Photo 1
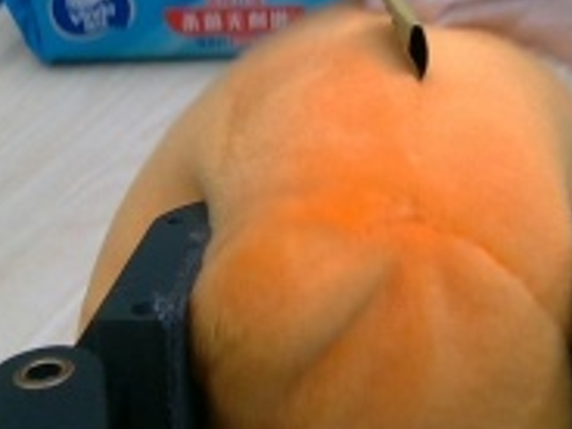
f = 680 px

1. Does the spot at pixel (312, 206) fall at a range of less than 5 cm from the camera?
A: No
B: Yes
A
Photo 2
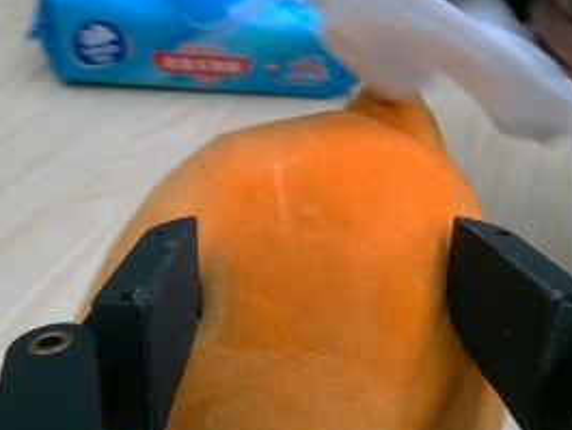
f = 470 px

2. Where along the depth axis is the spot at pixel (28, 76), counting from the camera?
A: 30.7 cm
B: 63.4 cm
A
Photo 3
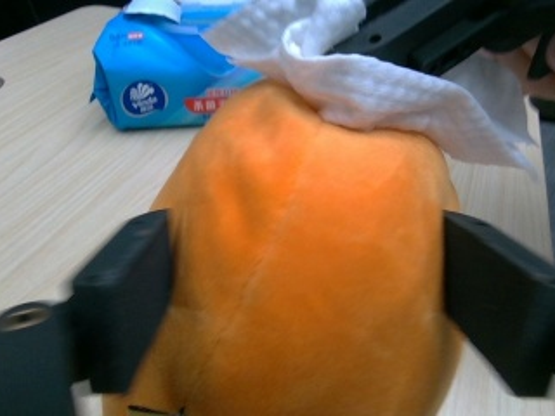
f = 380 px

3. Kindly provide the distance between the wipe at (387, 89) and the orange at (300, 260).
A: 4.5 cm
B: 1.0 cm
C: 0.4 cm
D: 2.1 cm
A
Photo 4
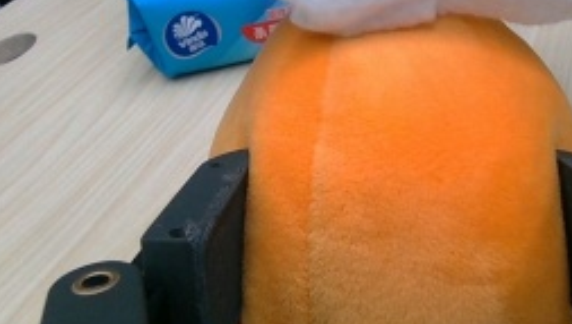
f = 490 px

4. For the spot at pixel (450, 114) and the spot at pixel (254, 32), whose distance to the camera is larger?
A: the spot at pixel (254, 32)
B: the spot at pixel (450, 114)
A
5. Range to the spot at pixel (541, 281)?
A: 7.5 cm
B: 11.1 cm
A
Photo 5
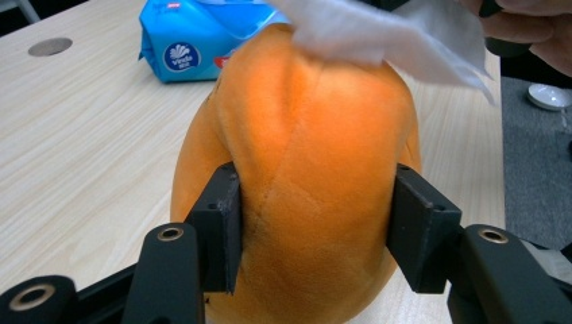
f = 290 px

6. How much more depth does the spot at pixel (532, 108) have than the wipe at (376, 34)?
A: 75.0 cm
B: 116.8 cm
B
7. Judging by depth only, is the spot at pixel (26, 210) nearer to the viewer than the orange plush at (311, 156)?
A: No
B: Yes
A
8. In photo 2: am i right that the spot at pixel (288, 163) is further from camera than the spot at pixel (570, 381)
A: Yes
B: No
A
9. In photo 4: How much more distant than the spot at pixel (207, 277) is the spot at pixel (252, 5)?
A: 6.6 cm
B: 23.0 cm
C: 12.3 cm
B
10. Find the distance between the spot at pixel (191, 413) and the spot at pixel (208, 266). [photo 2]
2.9 cm
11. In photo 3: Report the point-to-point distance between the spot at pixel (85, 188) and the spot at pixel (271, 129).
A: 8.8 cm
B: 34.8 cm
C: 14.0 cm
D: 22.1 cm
D
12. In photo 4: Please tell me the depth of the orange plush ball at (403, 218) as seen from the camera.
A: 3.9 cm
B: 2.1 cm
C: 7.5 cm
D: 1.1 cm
C
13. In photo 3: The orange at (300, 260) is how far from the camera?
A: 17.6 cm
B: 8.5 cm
B
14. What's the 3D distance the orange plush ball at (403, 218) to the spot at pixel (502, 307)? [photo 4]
2.1 cm
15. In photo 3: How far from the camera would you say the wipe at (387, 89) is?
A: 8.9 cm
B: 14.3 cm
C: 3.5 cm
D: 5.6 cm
A
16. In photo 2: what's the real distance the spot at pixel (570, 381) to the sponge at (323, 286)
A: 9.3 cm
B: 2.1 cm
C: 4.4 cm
C
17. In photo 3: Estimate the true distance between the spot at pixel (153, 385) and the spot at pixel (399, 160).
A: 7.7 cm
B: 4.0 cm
A
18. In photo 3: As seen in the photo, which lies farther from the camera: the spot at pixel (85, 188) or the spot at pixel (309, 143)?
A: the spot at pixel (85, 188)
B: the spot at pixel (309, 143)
A
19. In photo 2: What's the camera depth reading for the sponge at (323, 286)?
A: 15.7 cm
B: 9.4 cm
B
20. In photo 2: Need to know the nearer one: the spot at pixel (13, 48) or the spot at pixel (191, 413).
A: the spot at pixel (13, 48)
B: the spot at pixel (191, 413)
B
